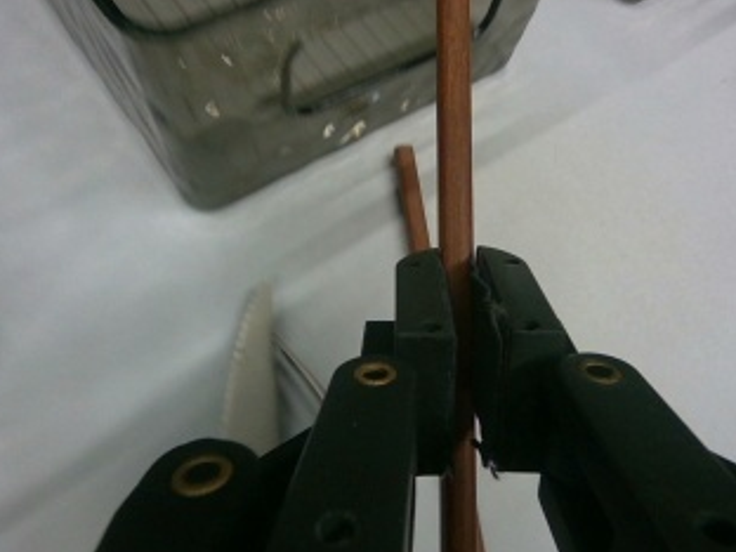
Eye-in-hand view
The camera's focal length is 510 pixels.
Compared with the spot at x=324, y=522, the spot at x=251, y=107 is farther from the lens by 9.3cm.
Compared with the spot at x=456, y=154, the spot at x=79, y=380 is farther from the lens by 5.1cm.
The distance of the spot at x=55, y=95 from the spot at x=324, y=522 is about 19.3cm.
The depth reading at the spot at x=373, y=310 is 17.2cm.
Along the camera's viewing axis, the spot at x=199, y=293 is 16.7cm out.
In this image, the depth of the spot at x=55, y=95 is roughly 18.7cm.
